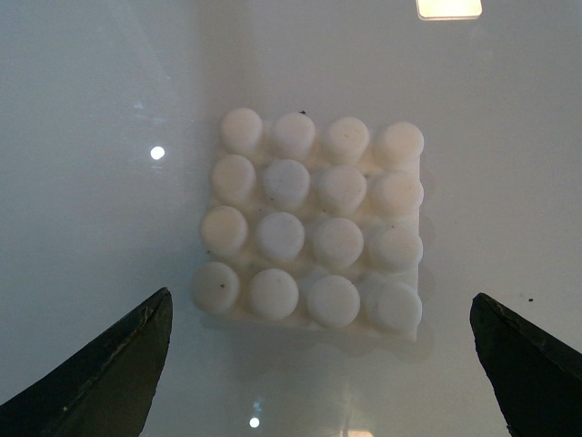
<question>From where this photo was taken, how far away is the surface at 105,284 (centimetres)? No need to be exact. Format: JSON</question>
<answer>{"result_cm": 22}</answer>
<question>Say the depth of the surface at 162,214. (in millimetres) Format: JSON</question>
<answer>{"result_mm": 229}</answer>
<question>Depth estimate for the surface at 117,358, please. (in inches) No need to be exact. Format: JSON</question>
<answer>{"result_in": 3}</answer>
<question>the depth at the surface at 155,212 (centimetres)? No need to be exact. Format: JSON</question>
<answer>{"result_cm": 23}</answer>
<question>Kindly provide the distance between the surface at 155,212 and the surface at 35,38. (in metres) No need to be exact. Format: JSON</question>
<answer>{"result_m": 0.18}</answer>
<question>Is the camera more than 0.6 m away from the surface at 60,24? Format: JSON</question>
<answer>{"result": false}</answer>
